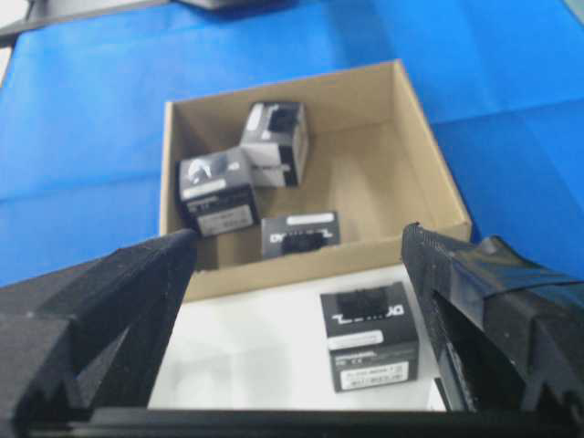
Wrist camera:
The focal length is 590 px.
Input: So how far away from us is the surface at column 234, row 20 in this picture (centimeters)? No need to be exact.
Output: 75
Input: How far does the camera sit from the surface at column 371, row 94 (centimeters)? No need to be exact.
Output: 57
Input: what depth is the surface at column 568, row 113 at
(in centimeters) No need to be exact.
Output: 57
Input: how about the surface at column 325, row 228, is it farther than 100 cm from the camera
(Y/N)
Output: N.
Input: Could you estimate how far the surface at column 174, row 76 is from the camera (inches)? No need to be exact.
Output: 27
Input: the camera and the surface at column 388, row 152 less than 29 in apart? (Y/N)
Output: Y.
